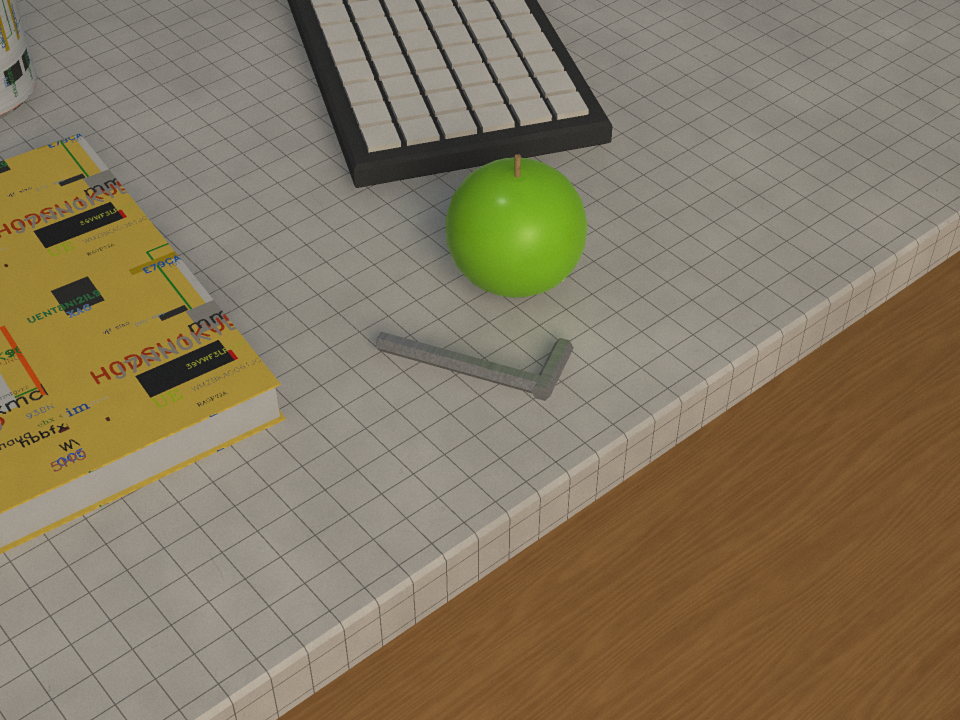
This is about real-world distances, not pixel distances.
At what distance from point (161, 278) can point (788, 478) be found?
3.697ft

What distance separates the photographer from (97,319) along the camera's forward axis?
57.1 centimetres

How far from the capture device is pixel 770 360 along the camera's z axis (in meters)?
0.602

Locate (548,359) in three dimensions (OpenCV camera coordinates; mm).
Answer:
(28, 0, 575)

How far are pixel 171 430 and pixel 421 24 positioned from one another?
1.002 ft

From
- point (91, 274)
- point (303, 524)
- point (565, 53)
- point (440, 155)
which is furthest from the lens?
point (565, 53)

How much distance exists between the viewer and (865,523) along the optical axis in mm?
1543

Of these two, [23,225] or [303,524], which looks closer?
[303,524]

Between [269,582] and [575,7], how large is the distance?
0.414 metres

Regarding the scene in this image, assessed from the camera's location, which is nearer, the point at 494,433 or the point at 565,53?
the point at 494,433

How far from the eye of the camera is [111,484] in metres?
0.527

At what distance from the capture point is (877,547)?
59.85 inches

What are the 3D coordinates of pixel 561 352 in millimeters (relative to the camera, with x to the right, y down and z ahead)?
(34, -3, 576)

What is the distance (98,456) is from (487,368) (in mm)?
158

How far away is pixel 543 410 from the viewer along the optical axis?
563mm

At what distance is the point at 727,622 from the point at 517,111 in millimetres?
900

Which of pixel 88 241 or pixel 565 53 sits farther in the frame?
pixel 565 53

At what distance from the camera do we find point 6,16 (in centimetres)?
67.7

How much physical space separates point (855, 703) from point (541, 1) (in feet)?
2.883

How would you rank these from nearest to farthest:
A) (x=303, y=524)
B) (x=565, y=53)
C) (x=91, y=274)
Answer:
(x=303, y=524), (x=91, y=274), (x=565, y=53)

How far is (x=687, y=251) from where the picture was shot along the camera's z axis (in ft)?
2.076

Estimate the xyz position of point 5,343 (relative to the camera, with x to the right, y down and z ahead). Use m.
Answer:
(-0.192, -0.007, 0.561)

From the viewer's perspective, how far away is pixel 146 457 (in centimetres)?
53.0
